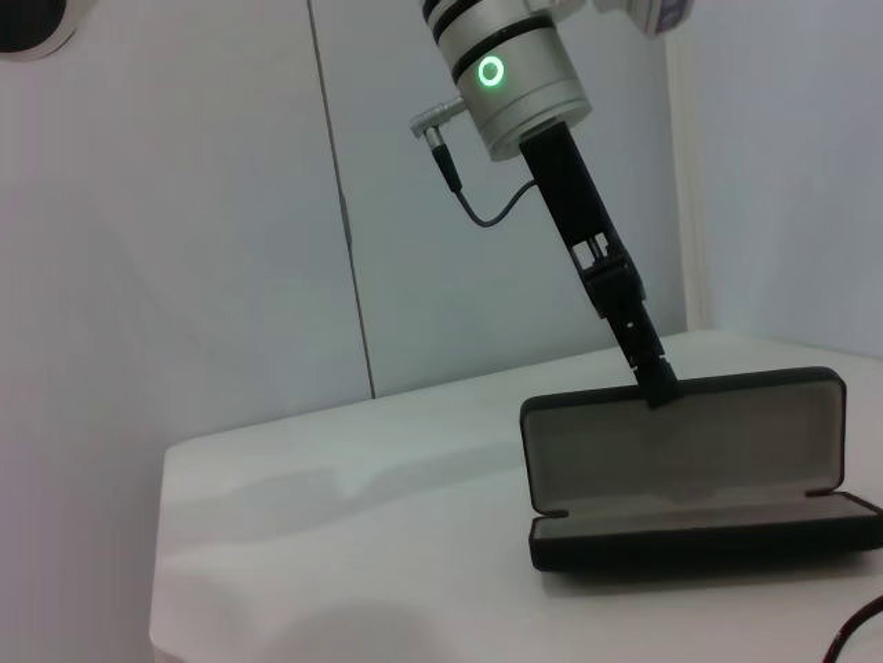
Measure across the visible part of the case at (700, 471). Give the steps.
Real span: about 15.5 cm
Opposite edges: (530, 486), (843, 459)
Span in pixels = sqrt((843 - 530)^2 + (486 - 459)^2) = 314 px
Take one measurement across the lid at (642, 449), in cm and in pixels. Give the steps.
Real span: about 15.5 cm
Opposite edges: (528, 462), (843, 428)
Span in pixels = sqrt((843 - 528)^2 + (462 - 428)^2) = 317 px
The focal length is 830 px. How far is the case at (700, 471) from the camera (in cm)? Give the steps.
Distance = focal length * real span / span in pixels = 830 * 15.5 / 314 = 41.0 cm
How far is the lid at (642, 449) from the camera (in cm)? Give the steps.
Distance = focal length * real span / span in pixels = 830 * 15.5 / 317 = 40.6 cm
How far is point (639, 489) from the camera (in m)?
0.434
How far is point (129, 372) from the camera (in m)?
0.741
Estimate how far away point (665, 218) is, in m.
0.897
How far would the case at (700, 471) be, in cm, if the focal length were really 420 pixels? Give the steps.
Distance = focal length * real span / span in pixels = 420 * 15.5 / 314 = 20.7 cm
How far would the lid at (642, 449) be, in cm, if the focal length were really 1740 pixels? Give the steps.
Distance = focal length * real span / span in pixels = 1740 * 15.5 / 317 = 85.1 cm
